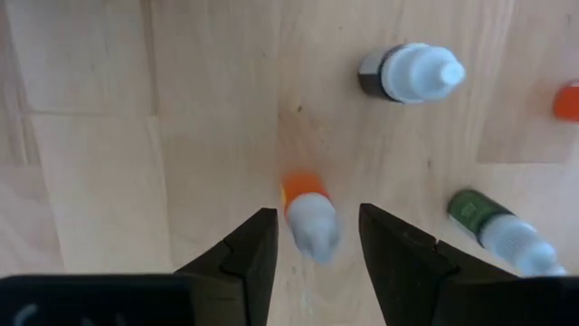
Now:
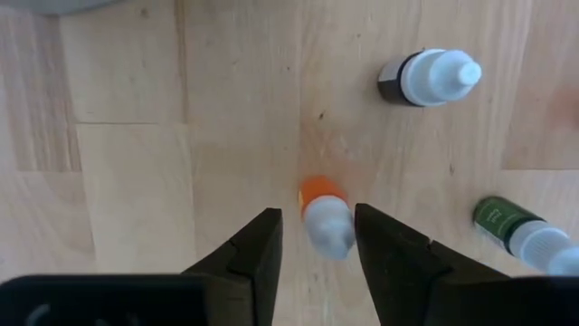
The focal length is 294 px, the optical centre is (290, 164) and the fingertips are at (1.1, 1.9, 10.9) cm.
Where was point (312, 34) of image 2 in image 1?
[291, 19]
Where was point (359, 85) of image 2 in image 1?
[339, 76]
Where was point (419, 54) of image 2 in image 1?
[401, 49]
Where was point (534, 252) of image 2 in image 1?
[504, 246]
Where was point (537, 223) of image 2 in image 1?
[508, 217]
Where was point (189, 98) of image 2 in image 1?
[158, 88]
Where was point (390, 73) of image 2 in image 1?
[371, 67]
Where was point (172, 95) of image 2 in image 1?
[139, 85]
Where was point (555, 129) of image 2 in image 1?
[529, 124]
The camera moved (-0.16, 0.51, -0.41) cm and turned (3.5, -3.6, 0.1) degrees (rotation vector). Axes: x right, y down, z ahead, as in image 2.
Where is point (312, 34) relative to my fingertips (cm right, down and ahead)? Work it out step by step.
Same point in image 1: (291, 19)
Lens distortion: small
With the camera's turn undone = (291, 19) rotated by (-3.5, 3.6, -0.1) degrees = (309, 40)
Shift in y = 40 - 34 = 6 px, too small to triangulate
Depth ≈ 11.6 cm
Right of the camera = (x - centre x) * depth / focal length = (312 - 290) * 11.6 / 294 = 0.9 cm
Down from the camera = (y - centre y) * depth / focal length = (34 - 164) * 11.6 / 294 = -5.1 cm
From the fingertips = (right, down, depth) - fingertips = (0.9, -5.1, 11.6) - (1.1, 1.9, 10.9) = (-0.2, -7.0, 0.7) cm
Between the fingers? no
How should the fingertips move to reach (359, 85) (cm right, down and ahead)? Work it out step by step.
Same point in image 1: (339, 76)
Lens distortion: small
With the camera's turn undone = (339, 76) rotated by (-3.5, 3.6, -0.1) degrees = (357, 94)
Shift in y = 94 - 85 = 9 px, too small to triangulate
Depth ≈ 12.2 cm
Right of the camera = (x - centre x) * depth / focal length = (359 - 290) * 12.2 / 294 = 2.9 cm
Down from the camera = (y - centre y) * depth / focal length = (85 - 164) * 12.2 / 294 = -3.3 cm
From the fingertips = (right, down, depth) - fingertips = (2.9, -3.3, 12.2) - (1.1, 1.9, 10.9) = (1.8, -5.2, 1.3) cm
Between the fingers? no
